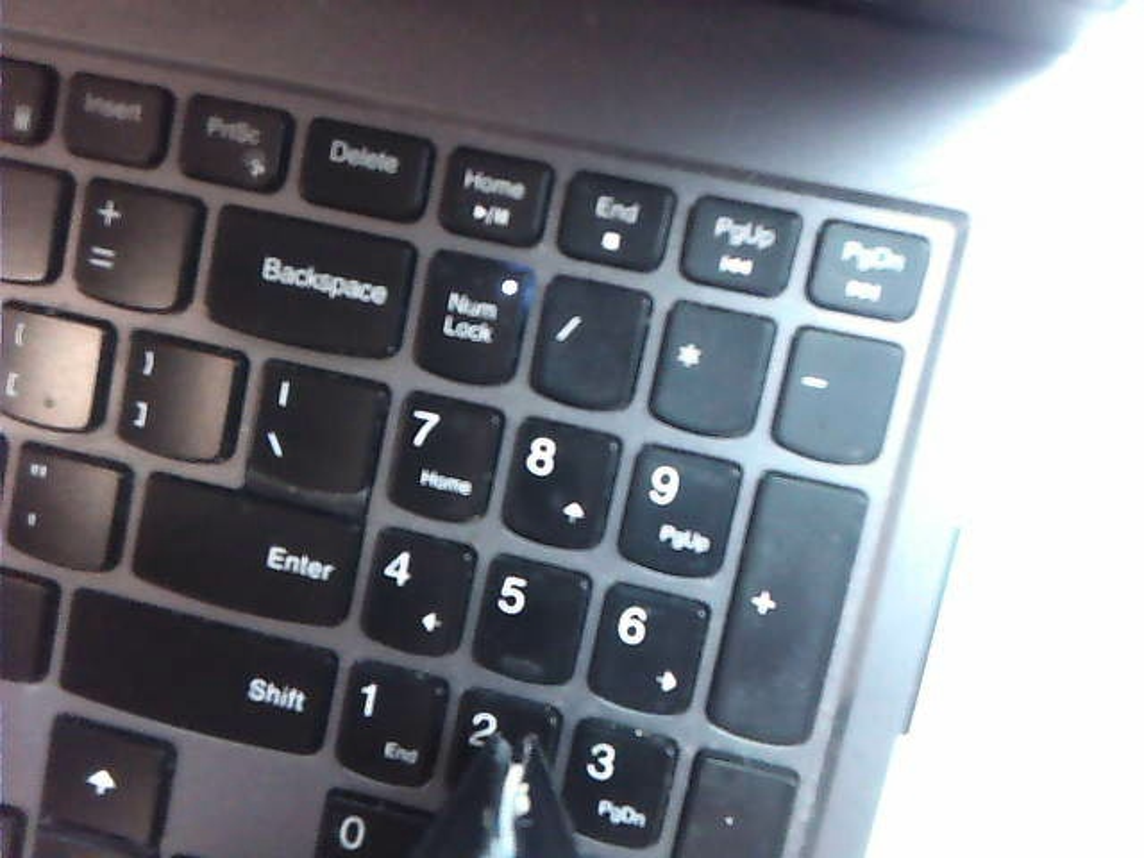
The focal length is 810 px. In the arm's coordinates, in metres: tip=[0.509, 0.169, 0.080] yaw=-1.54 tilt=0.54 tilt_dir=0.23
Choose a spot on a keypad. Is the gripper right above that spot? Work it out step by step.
Keypad: pixel (537, 537)
Going straight down, the gripper lands at: (527, 704)
Error right in the picture: about 0.001 m
Error up in the picture: about 0.022 m
Picture right, in the arm's axes = (cos(yaw), sin(yaw)) = (cos(-1.54), sin(-1.54)) = (0.031, -1.000)
Picture up, in the arm's axes = (-sin(yaw), cos(yaw)) = (1.000, 0.031)
Move = error right * picture right + error up * picture up = 0.001 * (0.031, -1.000) + 0.022 * (1.000, 0.031) = (0.022, 0.000) m
Goal = tip + move = (0.509, 0.169) + (0.022, 0.000) = (0.531, 0.169) m
Distance to move = sqrt(0.022^2 + 0.000^2) = 0.022 m
Lined up (within 0.02 m)? 0.022 >= 0.02, so no
